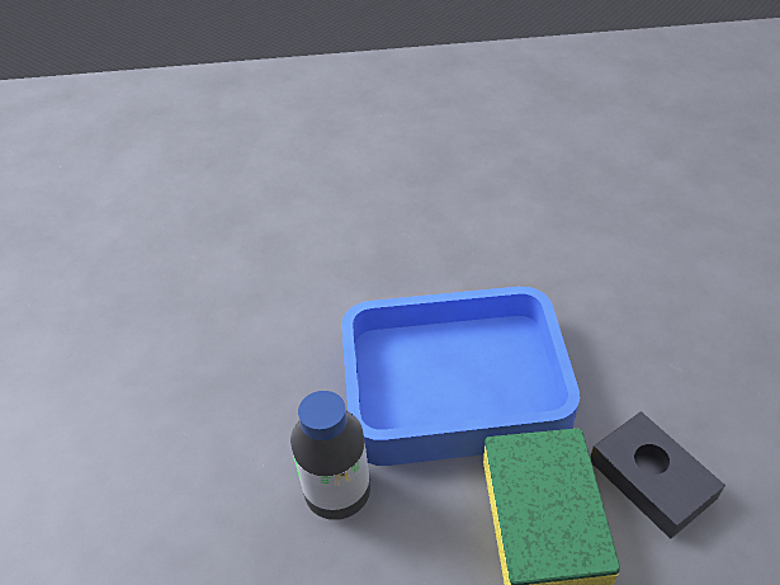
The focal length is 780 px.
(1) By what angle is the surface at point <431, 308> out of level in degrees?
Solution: 89°
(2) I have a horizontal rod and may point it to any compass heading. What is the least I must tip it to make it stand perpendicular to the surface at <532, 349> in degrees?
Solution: 90°
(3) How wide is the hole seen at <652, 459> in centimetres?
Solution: 2.6 centimetres
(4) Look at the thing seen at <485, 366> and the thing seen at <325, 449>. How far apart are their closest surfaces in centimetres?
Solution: 0.7 centimetres
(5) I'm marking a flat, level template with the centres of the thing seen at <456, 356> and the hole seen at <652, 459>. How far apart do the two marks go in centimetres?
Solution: 16.5 centimetres
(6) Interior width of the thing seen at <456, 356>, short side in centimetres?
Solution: 12.1 centimetres
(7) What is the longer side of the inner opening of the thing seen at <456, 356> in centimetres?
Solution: 15.7 centimetres
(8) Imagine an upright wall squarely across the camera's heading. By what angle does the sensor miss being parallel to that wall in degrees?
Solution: 46°
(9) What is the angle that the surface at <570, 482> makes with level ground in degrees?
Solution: 0°
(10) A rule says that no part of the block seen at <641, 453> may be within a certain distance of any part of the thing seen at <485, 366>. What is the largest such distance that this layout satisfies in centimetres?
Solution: 2.5 centimetres
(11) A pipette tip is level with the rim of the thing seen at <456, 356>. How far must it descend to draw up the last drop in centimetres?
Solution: 2.7 centimetres
